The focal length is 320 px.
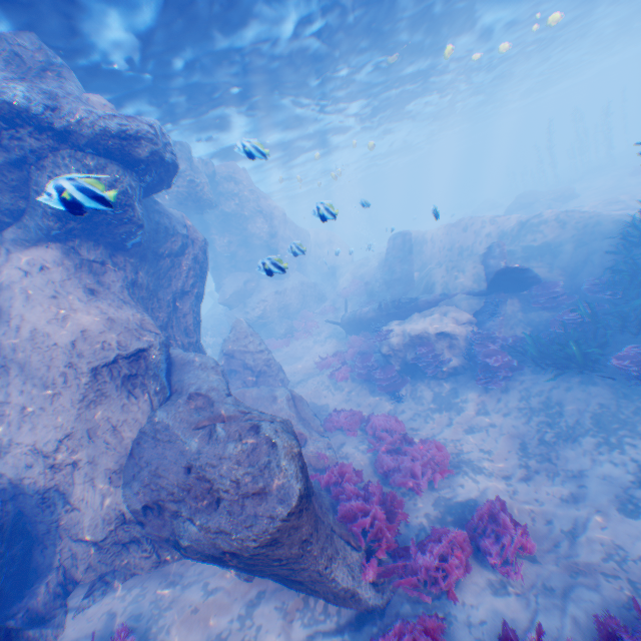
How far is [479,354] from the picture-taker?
478 inches

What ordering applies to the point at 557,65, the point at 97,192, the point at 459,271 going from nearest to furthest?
the point at 97,192, the point at 459,271, the point at 557,65

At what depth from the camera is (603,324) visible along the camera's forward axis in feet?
33.6

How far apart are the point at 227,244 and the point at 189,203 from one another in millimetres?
6644

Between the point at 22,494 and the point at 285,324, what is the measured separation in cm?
1717

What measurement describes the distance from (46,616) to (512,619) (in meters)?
7.89

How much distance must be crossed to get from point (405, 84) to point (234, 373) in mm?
21929

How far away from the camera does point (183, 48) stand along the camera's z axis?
10.2m

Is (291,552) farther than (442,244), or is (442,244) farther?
(442,244)

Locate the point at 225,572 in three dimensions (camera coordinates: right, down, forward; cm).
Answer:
(-190, 505, 643)

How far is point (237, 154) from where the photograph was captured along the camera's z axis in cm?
2186

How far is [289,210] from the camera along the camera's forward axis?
69375 millimetres

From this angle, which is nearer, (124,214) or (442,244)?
(124,214)

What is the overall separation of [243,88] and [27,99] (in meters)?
9.55

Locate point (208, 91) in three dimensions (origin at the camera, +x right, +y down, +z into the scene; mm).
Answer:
(-4584, -9394, 13156)

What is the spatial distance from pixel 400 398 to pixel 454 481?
4.98 meters

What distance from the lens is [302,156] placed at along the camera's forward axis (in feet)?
96.4

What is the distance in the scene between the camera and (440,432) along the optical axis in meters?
10.8

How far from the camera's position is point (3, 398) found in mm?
7059

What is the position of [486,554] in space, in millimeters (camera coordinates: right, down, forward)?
(3142, 4432, 6074)

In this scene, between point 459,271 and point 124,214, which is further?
point 459,271

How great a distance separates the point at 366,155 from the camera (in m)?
41.9

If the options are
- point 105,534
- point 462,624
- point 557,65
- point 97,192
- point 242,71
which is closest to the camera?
point 97,192
